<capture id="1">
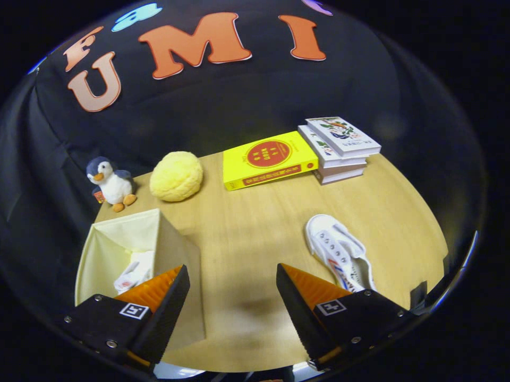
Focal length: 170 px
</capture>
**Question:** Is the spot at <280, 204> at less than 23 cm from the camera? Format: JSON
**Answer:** {"result": false}

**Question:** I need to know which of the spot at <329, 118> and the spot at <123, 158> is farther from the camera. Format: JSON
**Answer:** {"result": "spot at <123, 158>"}

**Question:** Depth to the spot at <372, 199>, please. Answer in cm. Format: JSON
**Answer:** {"result_cm": 38.9}

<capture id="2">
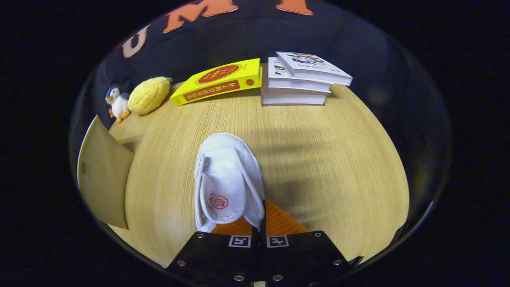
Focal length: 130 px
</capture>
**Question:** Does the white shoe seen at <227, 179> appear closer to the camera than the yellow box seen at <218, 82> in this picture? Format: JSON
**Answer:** {"result": true}

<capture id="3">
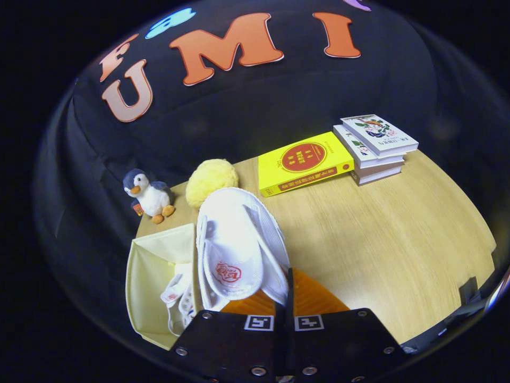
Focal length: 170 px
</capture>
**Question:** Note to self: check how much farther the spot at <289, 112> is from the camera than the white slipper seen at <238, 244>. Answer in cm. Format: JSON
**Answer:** {"result_cm": 44.9}

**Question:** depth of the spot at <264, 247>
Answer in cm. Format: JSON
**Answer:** {"result_cm": 12.3}

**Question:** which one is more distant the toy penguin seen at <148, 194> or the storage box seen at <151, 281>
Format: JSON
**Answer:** {"result": "toy penguin"}

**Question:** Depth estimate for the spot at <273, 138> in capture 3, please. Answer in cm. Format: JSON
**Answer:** {"result_cm": 66.4}

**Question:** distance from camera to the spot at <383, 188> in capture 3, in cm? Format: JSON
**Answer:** {"result_cm": 36.6}

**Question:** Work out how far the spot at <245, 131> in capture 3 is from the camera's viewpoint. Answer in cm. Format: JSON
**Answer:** {"result_cm": 64.9}

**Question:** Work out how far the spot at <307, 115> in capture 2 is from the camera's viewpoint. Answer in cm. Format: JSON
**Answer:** {"result_cm": 25.8}

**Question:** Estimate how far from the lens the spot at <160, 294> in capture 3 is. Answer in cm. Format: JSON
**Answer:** {"result_cm": 29.1}

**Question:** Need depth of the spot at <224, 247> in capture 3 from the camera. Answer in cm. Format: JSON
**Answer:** {"result_cm": 13.0}

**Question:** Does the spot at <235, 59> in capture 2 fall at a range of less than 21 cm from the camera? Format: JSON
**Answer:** {"result": false}

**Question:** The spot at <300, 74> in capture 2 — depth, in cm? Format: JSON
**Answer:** {"result_cm": 22.6}

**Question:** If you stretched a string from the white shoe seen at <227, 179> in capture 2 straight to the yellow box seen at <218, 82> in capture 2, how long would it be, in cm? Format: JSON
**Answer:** {"result_cm": 25.8}

